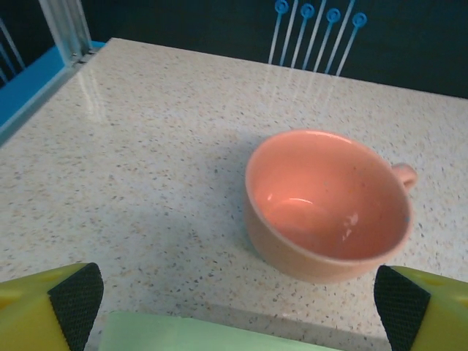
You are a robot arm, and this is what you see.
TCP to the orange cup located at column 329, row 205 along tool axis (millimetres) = 146
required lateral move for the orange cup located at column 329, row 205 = right
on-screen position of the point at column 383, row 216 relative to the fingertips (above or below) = above
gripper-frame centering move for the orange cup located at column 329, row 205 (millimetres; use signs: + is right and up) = 80, -65
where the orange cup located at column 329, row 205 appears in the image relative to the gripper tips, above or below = above
